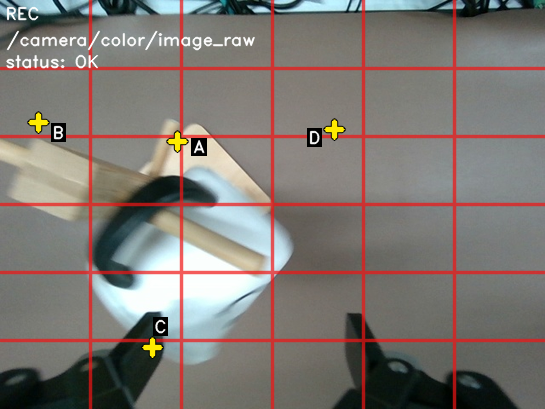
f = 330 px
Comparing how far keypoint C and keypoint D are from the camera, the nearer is keypoint C.
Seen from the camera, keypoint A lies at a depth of 46 centimetres.
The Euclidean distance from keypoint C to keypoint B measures 45 centimetres.
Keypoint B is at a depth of 45 centimetres.
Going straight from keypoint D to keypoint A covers 22 centimetres.
